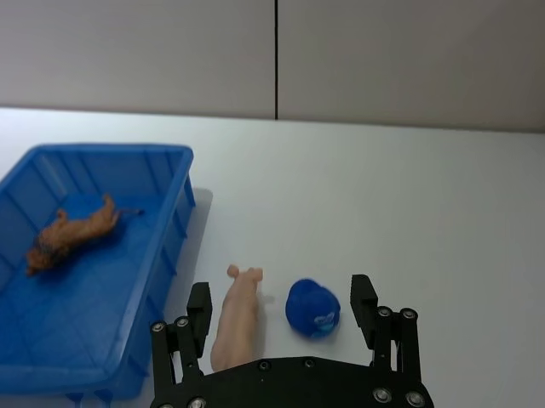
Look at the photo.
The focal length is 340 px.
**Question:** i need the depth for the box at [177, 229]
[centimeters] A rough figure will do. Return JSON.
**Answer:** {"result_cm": 33}

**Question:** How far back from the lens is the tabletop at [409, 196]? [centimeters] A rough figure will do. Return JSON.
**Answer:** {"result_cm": 40}

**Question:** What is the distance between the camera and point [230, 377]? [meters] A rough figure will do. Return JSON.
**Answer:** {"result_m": 0.11}

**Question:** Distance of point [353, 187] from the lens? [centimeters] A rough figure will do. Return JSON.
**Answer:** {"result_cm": 41}

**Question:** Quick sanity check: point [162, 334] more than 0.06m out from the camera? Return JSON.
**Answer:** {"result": true}

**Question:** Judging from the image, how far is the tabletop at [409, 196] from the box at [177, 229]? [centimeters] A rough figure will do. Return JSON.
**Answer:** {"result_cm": 27}

